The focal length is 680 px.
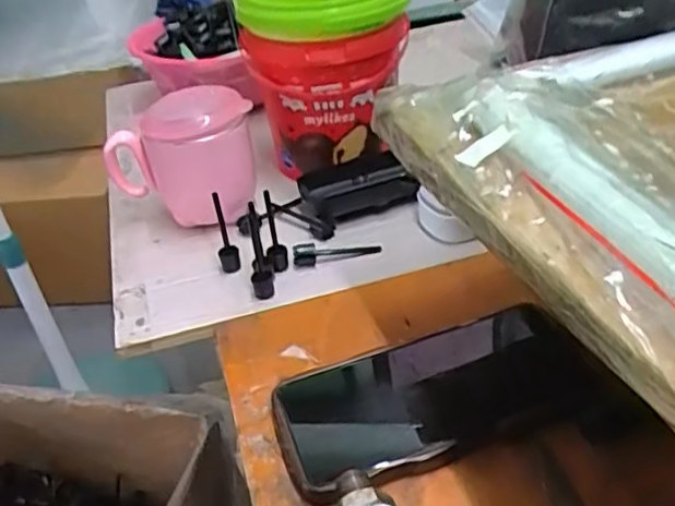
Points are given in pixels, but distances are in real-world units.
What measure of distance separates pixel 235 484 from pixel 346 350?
395 millimetres

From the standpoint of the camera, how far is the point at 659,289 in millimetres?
200

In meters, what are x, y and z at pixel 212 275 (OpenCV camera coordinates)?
(-0.091, 0.016, 0.495)

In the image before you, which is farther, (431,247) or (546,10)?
(431,247)

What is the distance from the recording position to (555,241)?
23.9 cm

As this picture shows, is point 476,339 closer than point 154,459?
Yes

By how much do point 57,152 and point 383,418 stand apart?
4.447ft

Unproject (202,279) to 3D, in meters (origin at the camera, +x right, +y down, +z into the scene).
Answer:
(-0.097, 0.019, 0.490)

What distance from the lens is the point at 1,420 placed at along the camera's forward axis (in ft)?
2.803

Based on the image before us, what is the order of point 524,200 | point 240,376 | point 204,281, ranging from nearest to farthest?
point 524,200, point 240,376, point 204,281

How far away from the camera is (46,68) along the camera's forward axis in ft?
4.575

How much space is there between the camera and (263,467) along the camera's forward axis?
35.2 centimetres

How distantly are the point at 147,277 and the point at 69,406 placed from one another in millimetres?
370

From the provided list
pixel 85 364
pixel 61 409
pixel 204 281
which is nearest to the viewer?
pixel 204 281

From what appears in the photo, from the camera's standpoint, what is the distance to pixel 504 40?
0.537 metres

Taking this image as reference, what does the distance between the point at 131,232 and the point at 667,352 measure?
17.58 inches

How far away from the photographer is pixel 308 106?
0.525 meters

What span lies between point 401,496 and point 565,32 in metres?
0.295

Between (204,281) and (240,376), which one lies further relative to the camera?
(204,281)

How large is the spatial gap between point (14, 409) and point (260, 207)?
47.4 centimetres

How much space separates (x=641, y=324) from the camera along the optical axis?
0.656 feet

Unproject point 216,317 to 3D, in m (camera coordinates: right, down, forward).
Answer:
(-0.080, 0.043, 0.450)

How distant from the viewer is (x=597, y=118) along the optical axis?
0.297 meters
